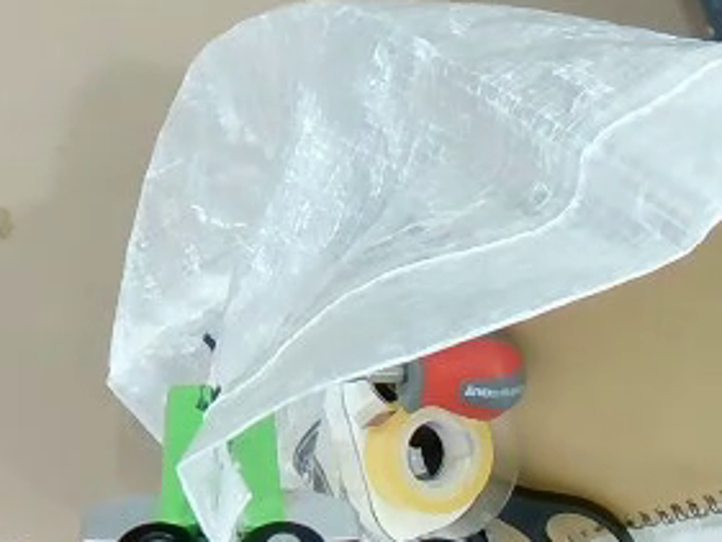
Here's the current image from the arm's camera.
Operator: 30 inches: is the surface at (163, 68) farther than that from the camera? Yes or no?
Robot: no
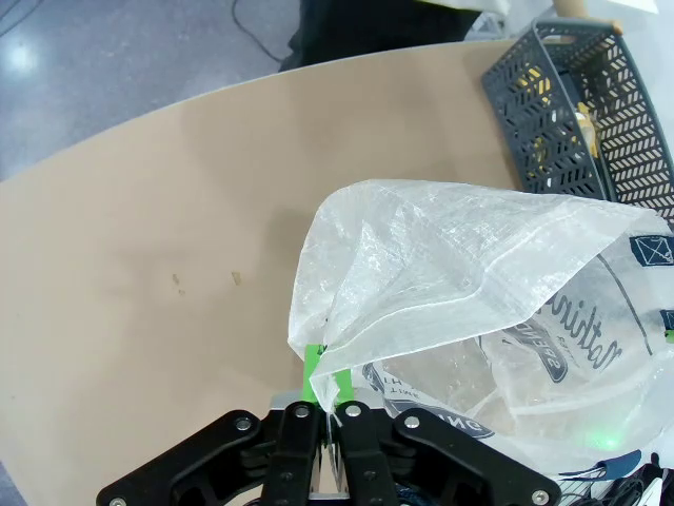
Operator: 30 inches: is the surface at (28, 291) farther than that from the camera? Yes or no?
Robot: no
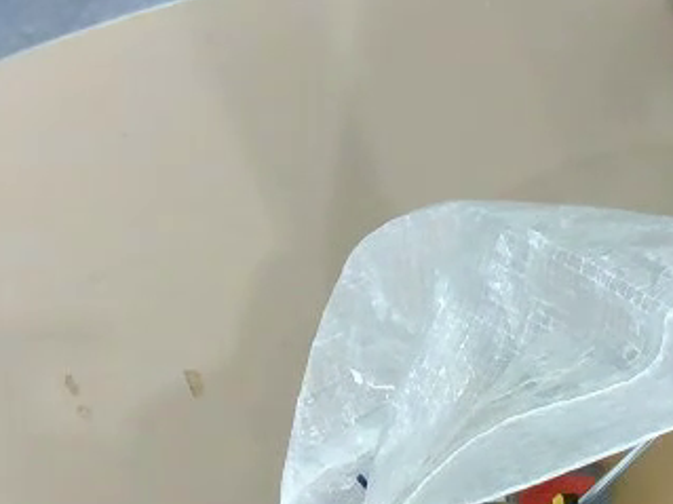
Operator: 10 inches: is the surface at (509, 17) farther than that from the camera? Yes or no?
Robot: yes
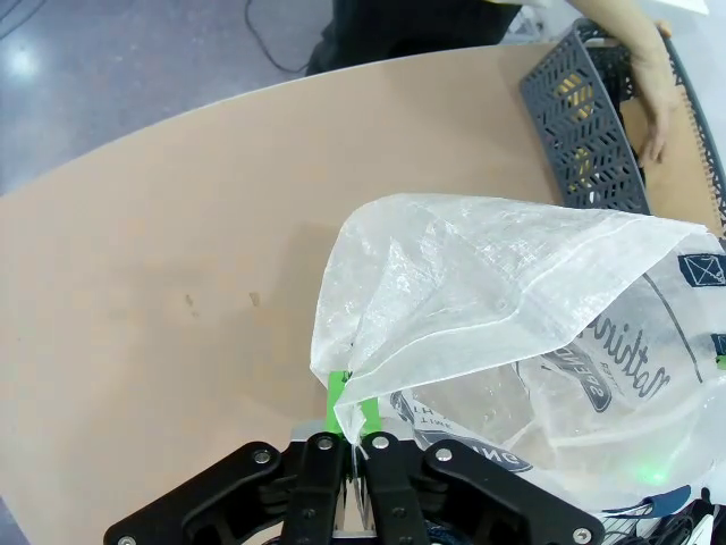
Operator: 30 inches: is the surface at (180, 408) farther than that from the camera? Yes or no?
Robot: no
